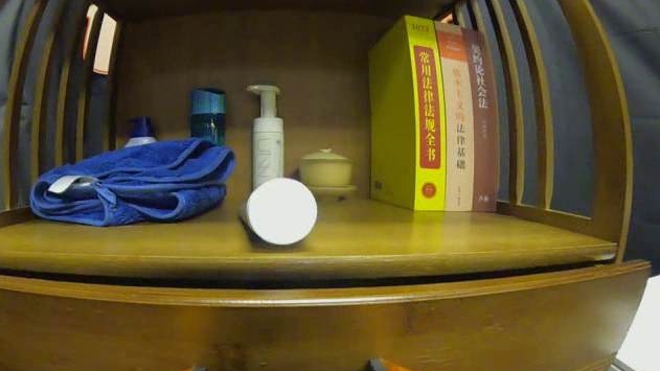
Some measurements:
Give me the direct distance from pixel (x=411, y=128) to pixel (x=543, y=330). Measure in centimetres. That's roughly 29.3 centimetres.
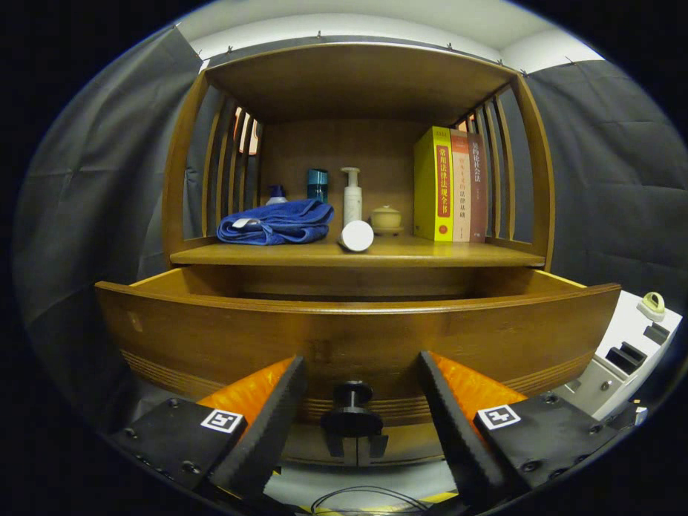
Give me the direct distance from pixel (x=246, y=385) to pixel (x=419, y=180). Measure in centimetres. That's roughly 58.8 centimetres.
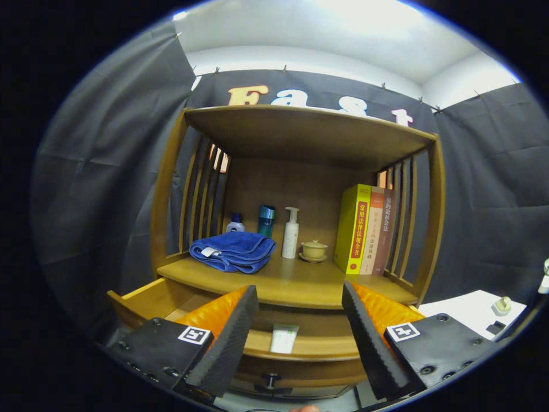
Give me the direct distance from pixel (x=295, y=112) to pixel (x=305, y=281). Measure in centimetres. That's roughly 41.4 centimetres.
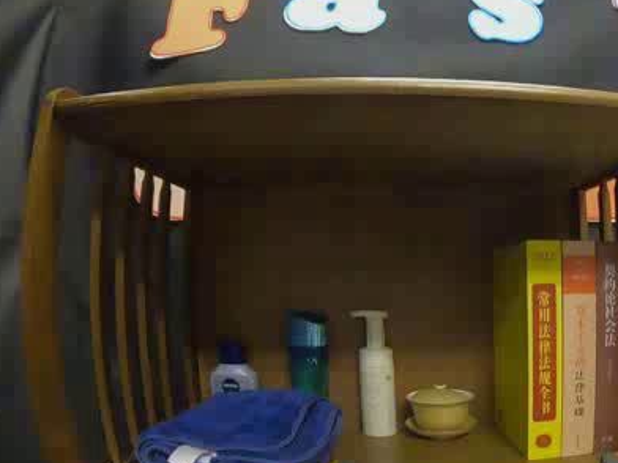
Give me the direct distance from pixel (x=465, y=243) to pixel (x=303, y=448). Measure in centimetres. That's roughly 40.6 centimetres.
